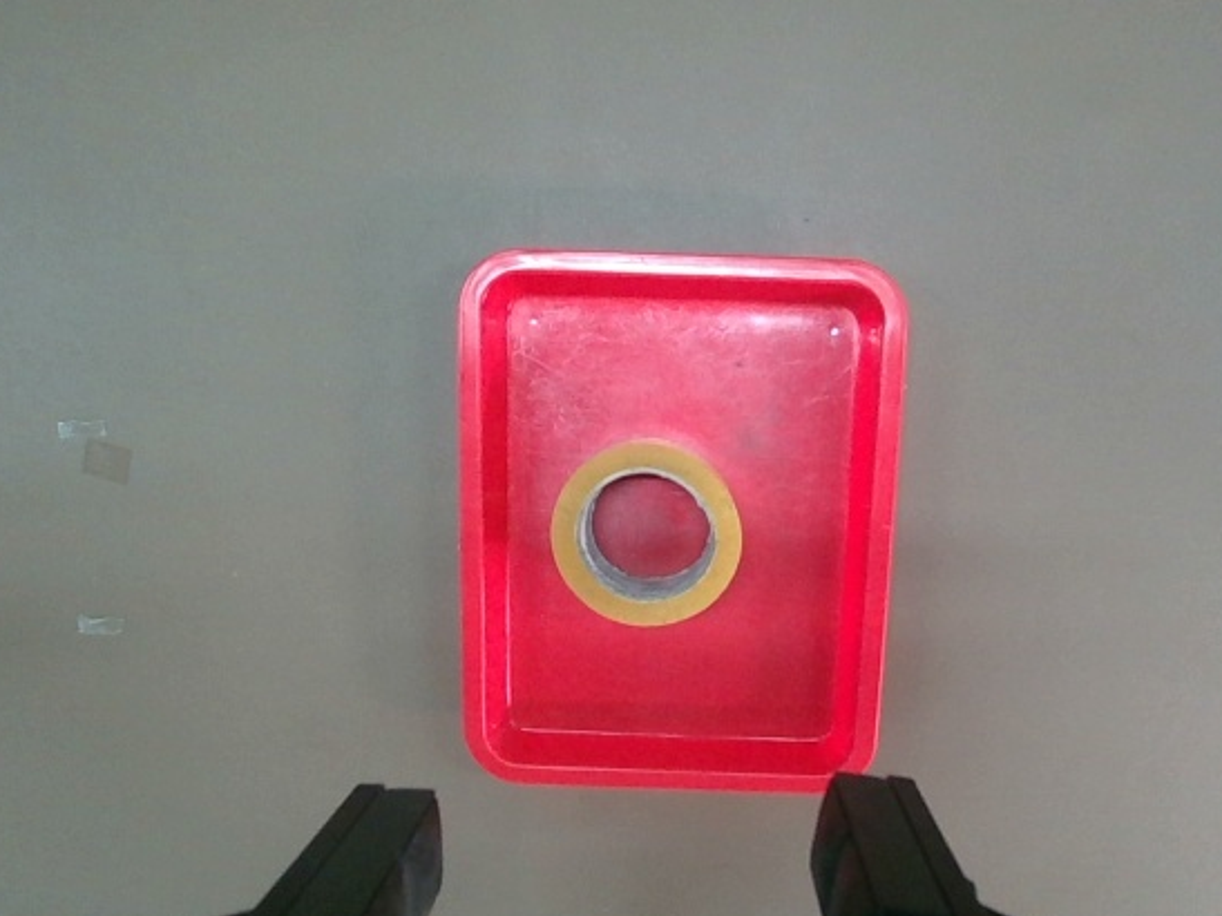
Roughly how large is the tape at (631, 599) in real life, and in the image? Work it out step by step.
Real span ≈ 11.2 cm
Opposite edges: (552, 533), (740, 533)
Span in pixels = 740 - 552 = 188 px
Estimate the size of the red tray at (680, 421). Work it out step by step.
Real span ≈ 33.1 cm
Opposite edges: (668, 784), (685, 257)
Span in pixels = sqrt((685 - 668)^2 + (784 - 257)^2) = 527 px
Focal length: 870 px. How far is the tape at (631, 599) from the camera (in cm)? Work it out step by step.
Distance = focal length * real span / span in pixels = 870 * 11.2 / 188 = 51.8 cm
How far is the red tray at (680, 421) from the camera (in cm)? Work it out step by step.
Distance = focal length * real span / span in pixels = 870 * 33.1 / 527 = 54.6 cm
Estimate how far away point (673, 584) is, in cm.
54.1
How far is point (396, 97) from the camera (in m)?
0.52
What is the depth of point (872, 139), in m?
0.52
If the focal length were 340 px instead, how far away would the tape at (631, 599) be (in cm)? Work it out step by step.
Distance = focal length * real span / span in pixels = 340 * 11.2 / 188 = 20.3 cm
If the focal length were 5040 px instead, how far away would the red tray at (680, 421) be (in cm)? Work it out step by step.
Distance = focal length * real span / span in pixels = 5040 * 33.1 / 527 = 316.6 cm
